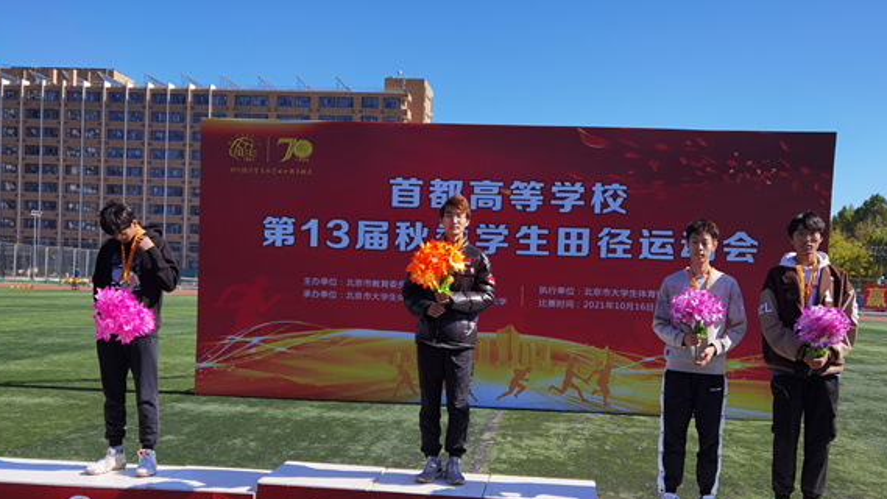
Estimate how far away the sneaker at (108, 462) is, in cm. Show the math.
Edges: (85, 470), (125, 460)
Real size across the line of sight ≈ 27.0 cm
Size in pixels = √((125 - 85)² + (470 - 460)²) = 41 px
Focal length ≈ 850 px
Depth = focal length · real size / size in pixels = 850 · 27.0 / 41 = 559.8 cm
